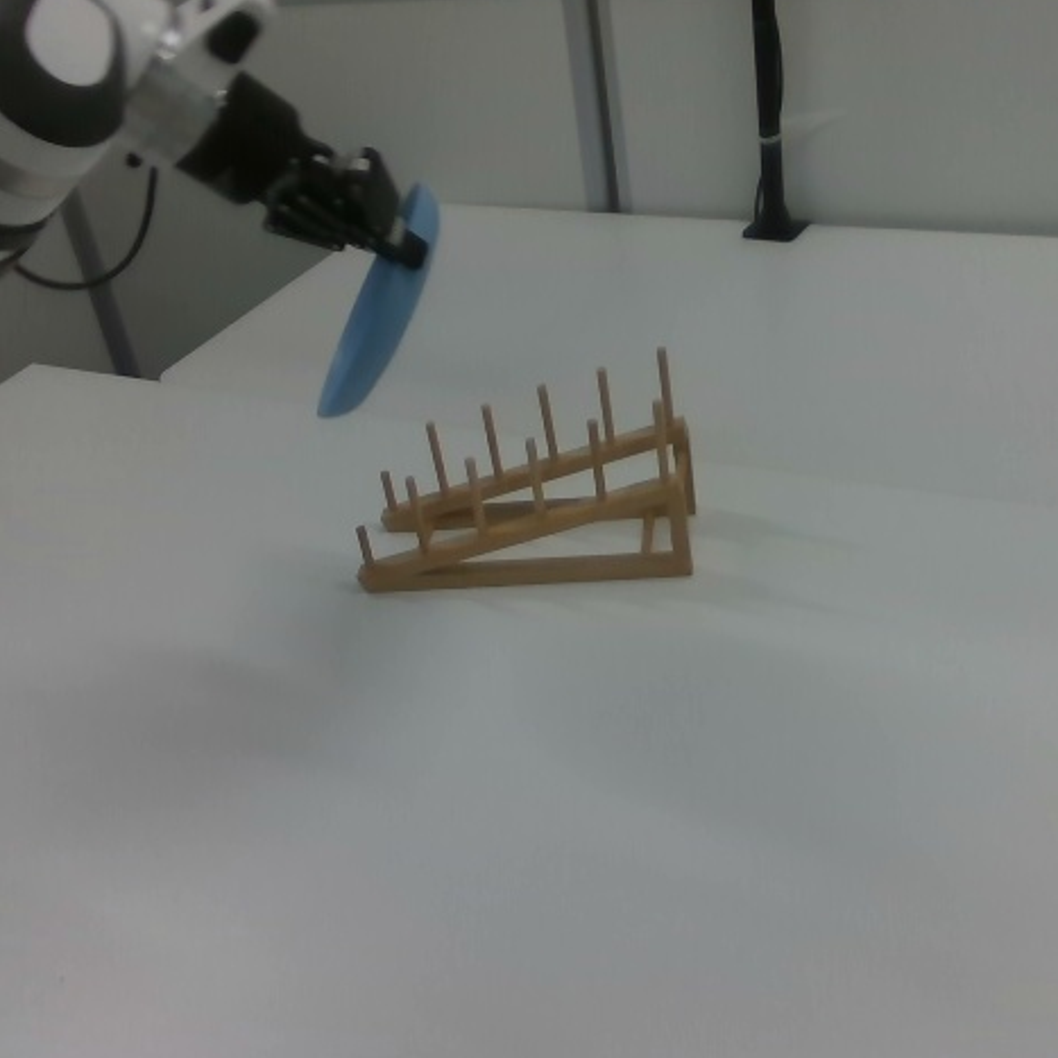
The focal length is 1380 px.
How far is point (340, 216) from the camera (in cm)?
92.2
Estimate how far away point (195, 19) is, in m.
0.832
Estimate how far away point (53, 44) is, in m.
0.730
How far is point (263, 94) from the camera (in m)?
0.876
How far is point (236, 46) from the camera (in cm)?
83.0
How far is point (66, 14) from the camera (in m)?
0.744
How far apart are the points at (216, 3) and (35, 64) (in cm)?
14.9
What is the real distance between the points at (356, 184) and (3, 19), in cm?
23.4
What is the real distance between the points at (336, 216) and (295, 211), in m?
0.029
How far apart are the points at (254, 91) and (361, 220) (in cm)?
11.0
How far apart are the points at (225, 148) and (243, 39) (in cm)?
6.8
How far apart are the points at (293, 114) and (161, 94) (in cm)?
9.3
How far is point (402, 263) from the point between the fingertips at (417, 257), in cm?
1.4
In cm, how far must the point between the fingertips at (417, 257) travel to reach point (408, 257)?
1.7
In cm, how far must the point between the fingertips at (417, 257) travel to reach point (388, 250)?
2.8
